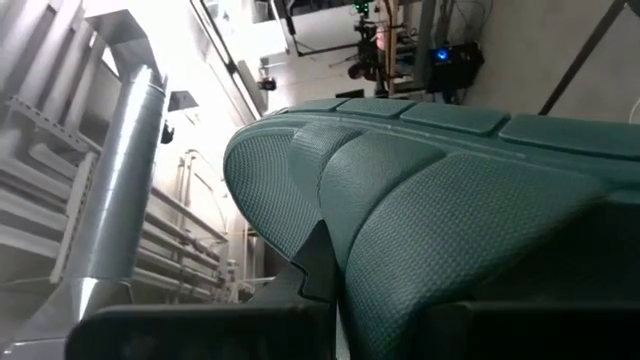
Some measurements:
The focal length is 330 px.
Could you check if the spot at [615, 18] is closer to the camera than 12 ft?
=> Yes
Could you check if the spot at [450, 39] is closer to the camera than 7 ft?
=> No
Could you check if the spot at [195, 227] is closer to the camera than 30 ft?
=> Yes
